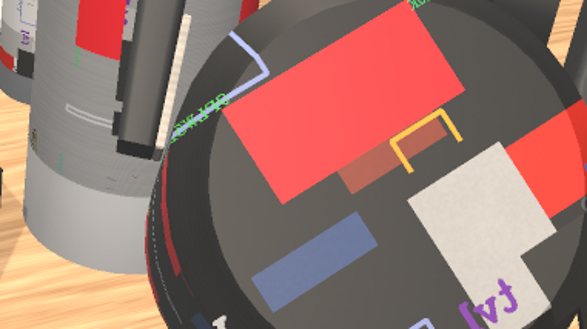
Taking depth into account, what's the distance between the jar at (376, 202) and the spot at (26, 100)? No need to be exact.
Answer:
Approximately 20 in.
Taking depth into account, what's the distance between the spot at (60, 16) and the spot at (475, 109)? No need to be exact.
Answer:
Approximately 14 in.
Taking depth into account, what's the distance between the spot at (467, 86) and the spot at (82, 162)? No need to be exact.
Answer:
Approximately 15 in.
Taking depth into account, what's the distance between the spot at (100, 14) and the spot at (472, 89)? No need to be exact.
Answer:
Approximately 14 in.
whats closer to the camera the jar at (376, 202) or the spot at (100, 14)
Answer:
The jar at (376, 202) is nearer.
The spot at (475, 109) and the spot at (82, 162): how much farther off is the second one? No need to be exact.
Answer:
Approximately 14 in.
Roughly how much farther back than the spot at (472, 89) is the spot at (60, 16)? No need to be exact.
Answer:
Estimated 13 in.
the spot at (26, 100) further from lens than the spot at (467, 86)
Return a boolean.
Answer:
True
